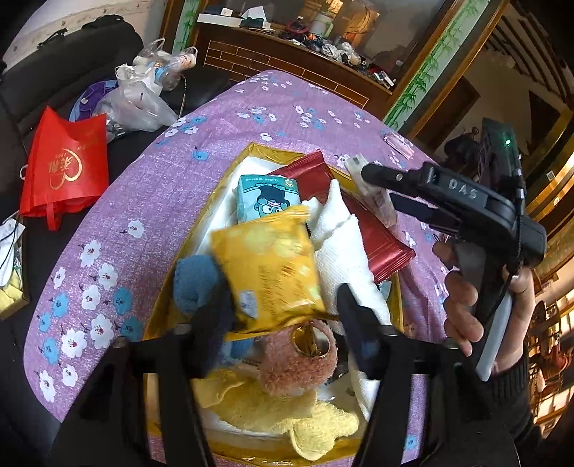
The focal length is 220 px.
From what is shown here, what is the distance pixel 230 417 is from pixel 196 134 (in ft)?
0.984

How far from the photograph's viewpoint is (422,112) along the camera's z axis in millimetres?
1018

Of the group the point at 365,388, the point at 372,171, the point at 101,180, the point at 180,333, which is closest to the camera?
the point at 180,333

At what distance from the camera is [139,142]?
0.613 metres

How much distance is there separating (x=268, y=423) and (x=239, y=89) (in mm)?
509

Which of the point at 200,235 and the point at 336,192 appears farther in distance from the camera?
the point at 200,235

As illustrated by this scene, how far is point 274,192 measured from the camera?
181mm

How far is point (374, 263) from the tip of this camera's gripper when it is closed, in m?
0.083

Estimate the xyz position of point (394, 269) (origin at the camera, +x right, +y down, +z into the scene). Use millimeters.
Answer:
(91, 29, 167)

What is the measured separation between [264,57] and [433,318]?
1.252 m

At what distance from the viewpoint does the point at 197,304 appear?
0.378 ft

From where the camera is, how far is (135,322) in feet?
0.423

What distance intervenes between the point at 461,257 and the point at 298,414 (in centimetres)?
15.6

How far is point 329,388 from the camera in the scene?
0.493 feet

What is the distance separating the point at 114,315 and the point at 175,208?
114mm

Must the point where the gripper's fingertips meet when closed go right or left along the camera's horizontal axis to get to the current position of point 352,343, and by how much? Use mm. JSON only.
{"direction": "right", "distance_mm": 29}

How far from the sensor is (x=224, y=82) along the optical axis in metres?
0.919

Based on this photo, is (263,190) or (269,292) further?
(263,190)

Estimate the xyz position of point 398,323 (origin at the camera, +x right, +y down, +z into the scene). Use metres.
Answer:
(0.102, 0.078, 0.168)

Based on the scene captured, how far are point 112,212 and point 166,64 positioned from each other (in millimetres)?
956

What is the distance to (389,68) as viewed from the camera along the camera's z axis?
3.003 feet

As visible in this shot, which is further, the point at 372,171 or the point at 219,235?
the point at 372,171

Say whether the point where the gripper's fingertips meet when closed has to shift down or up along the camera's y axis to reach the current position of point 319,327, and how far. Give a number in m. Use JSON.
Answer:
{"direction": "down", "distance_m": 0.019}

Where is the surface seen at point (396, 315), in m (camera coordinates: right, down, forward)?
(0.102, 0.073, 0.174)

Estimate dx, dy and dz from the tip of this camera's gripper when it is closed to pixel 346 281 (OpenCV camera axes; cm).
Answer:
(3.9, -0.6, 0.2)

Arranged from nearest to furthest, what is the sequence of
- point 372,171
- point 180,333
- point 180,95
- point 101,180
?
point 180,333
point 372,171
point 101,180
point 180,95

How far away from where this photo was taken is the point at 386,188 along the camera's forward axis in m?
0.146
